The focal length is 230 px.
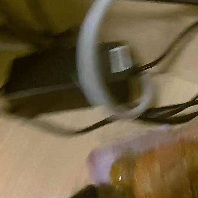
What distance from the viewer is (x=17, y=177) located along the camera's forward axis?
17.4 cm

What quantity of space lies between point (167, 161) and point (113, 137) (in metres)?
0.068

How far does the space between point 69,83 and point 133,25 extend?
0.085 metres

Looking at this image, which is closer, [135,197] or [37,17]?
[135,197]

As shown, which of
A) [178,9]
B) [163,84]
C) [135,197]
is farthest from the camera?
[163,84]

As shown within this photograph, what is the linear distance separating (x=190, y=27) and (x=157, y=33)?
0.109 feet

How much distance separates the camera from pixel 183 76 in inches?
8.49

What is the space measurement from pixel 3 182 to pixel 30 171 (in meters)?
0.027

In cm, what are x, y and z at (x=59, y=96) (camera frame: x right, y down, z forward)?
(-3.3, -0.2, 19.4)

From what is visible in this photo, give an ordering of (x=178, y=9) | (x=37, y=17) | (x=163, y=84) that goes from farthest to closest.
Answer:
1. (x=37, y=17)
2. (x=163, y=84)
3. (x=178, y=9)

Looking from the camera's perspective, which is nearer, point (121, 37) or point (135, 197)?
point (135, 197)

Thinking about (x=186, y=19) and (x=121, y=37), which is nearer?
(x=186, y=19)

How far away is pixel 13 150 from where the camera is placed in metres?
0.188

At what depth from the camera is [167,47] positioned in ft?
0.699

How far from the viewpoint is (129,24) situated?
218 mm

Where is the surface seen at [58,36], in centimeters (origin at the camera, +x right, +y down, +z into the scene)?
(-4.3, -6.2, 22.4)

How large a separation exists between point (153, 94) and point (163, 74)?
30 mm

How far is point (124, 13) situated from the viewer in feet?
0.699

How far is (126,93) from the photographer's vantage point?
0.189 m

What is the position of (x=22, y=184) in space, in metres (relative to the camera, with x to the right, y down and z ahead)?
(-0.064, 0.063, 0.170)

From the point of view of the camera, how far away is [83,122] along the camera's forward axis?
0.198m

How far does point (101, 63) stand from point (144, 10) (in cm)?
6.5

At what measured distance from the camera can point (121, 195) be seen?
0.124 metres
